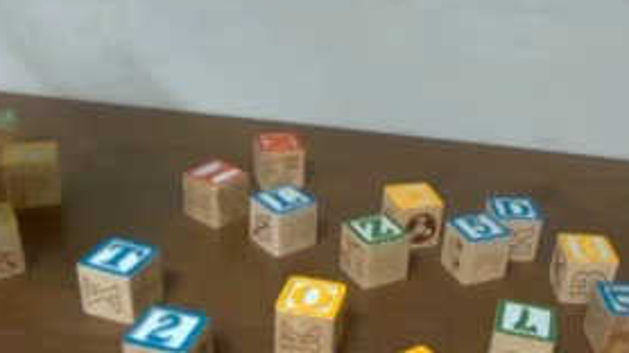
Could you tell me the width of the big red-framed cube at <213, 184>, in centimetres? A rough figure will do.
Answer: ~4 cm
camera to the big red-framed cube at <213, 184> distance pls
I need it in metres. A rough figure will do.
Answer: ~0.45 m
